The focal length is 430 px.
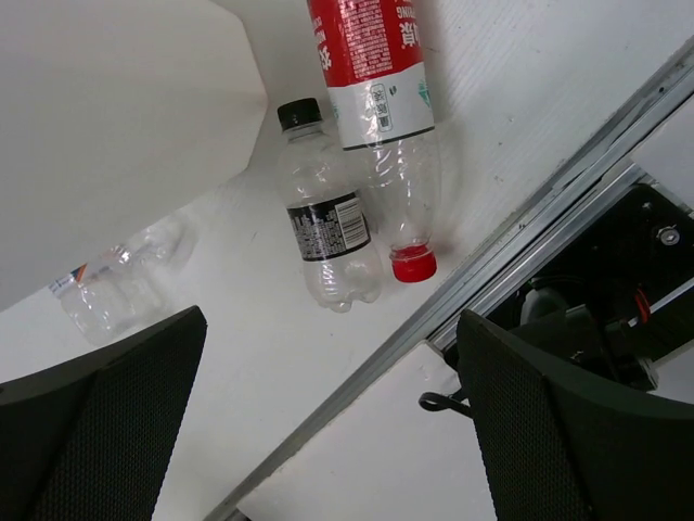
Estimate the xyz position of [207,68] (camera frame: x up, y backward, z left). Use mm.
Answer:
(122, -260, 86)

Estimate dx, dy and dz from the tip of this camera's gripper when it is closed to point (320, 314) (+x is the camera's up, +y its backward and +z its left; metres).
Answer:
(-0.028, -0.256, 0.019)

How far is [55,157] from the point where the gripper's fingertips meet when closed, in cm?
13.2

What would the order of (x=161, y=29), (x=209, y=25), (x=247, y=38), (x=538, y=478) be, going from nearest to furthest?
1. (x=538, y=478)
2. (x=161, y=29)
3. (x=209, y=25)
4. (x=247, y=38)

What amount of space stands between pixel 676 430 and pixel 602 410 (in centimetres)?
1.5

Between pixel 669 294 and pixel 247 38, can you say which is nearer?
pixel 669 294

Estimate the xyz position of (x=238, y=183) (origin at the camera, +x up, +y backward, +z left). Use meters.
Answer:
(0.074, -0.379, 0.098)

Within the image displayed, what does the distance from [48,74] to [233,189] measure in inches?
8.88

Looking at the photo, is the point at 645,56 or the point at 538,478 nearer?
the point at 538,478

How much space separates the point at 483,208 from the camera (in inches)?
12.25

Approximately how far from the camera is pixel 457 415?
1.279ft

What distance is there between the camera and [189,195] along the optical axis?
0.298 metres

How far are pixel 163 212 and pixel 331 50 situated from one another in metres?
0.146

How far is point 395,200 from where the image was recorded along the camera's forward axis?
284 mm

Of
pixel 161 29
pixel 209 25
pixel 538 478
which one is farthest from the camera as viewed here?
pixel 209 25

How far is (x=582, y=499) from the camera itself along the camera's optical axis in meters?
0.071

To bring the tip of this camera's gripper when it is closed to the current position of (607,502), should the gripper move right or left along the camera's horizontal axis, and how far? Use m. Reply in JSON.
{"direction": "right", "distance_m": 0.047}

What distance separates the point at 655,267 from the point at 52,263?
14.08 inches

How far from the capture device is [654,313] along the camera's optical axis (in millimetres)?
294

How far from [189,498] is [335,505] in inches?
10.73

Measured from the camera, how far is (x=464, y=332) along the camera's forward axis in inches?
5.47

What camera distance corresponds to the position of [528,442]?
0.090 metres

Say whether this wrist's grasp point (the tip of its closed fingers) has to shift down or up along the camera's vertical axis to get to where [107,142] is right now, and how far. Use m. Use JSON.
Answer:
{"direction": "up", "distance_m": 0.075}

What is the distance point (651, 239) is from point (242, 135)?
296 millimetres

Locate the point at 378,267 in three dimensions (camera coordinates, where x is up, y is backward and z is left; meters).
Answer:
(0.000, -0.329, -0.024)

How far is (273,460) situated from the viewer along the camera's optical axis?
527mm

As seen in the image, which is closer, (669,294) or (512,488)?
(512,488)
